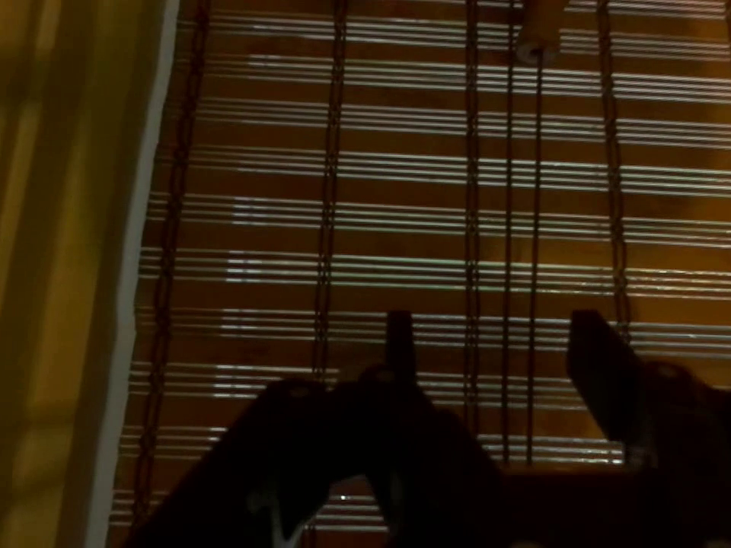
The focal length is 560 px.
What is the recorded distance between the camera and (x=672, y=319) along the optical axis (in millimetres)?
183

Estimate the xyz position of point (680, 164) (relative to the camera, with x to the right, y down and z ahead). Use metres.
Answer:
(0.113, -0.039, 0.196)

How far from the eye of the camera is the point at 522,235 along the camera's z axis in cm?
19.1

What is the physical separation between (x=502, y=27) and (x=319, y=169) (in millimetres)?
90

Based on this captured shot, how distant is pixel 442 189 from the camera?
0.20 m

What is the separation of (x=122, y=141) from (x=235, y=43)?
0.06 metres

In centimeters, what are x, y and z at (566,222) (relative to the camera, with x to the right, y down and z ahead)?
(7.0, -1.8, 19.2)

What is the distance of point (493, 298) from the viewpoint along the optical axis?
7.32 inches

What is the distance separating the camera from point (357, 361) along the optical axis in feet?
0.60

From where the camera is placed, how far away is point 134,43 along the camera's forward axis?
19.4cm

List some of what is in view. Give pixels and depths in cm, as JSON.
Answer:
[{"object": "small wooden tassel", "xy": [540, 30], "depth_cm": 20.7}]

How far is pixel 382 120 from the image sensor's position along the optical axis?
20.1cm

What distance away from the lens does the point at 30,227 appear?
16.3 centimetres
